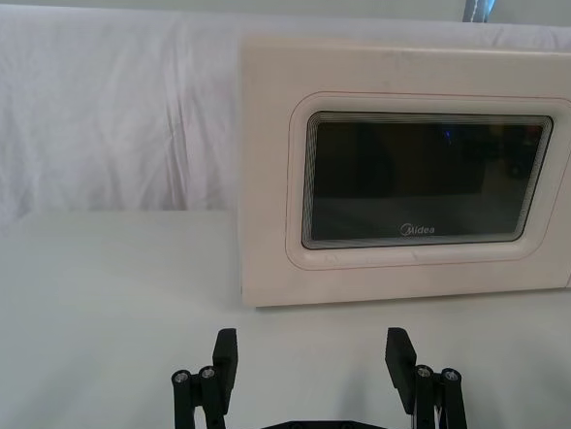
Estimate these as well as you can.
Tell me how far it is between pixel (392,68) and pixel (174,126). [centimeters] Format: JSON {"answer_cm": 44.6}
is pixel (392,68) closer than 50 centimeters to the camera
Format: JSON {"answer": true}
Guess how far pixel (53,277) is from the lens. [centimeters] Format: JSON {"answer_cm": 44.4}
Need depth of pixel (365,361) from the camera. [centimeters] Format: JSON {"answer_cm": 33.0}
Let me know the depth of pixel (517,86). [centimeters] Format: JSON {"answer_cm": 31.7}
